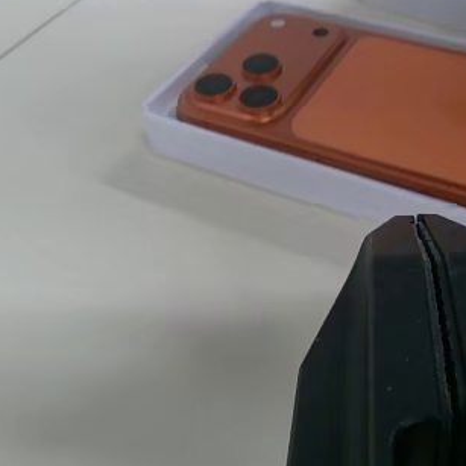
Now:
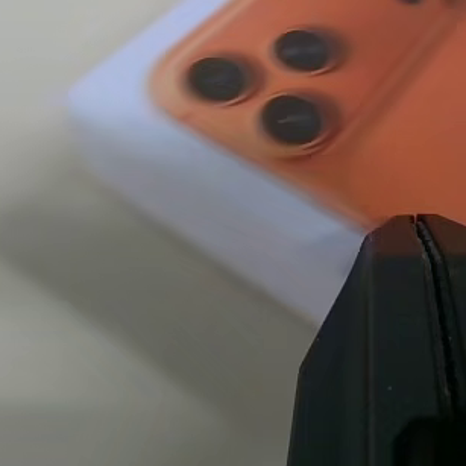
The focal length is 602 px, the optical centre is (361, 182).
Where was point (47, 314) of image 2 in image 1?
[137, 217]
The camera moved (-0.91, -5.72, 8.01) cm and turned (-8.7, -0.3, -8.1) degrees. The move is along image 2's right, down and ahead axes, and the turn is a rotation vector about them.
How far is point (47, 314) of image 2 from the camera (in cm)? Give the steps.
In image 1: (137, 217)
Lens distortion: small
With the camera's turn undone = (137, 217) rotated by (8.7, 0.3, 8.1) degrees = (143, 94)
Shift in y = 94 - 314 = -220 px
Pixels from centre = 94 - 182 = -88 px
Depth = (focal length * move down - pixels from centre * move ahead) / shift = (602 * (-5.72) - (-88) * 8.01) / (-220) = (-3443.44 - (-704.88)) / (-220) = -2738.56 / (-220) = 12.4 cm
